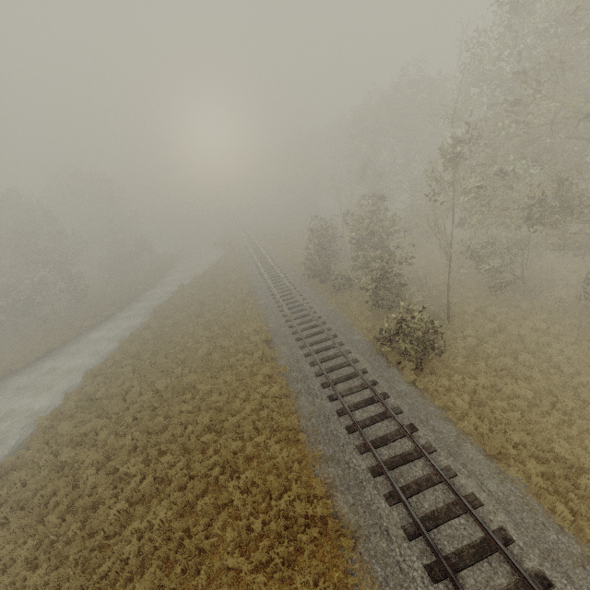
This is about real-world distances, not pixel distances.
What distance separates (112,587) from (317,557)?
659 centimetres

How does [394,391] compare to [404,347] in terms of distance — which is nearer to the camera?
[394,391]

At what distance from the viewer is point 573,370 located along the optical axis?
12906 mm

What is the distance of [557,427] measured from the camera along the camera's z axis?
1112 centimetres

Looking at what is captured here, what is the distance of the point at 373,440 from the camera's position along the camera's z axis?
37.3 feet

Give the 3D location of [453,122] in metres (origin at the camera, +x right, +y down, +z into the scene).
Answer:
(7.54, -8.24, 14.06)

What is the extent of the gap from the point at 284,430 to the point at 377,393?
4503 millimetres

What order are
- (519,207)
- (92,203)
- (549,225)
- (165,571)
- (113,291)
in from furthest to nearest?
(92,203) > (113,291) > (519,207) > (549,225) > (165,571)

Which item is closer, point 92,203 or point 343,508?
point 343,508

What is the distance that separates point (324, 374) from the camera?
1545 cm

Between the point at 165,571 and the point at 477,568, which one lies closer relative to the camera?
the point at 477,568

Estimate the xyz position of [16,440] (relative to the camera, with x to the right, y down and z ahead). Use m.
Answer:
(-16.20, 8.44, 17.14)

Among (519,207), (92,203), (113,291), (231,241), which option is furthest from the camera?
(231,241)

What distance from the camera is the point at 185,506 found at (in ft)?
37.0

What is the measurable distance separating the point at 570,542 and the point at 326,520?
6.53 metres

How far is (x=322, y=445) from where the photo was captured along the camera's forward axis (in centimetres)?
1188

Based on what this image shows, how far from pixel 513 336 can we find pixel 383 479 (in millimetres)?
11110

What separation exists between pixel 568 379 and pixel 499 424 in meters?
3.94

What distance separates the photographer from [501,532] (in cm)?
800

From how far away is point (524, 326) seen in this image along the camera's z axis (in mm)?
16094
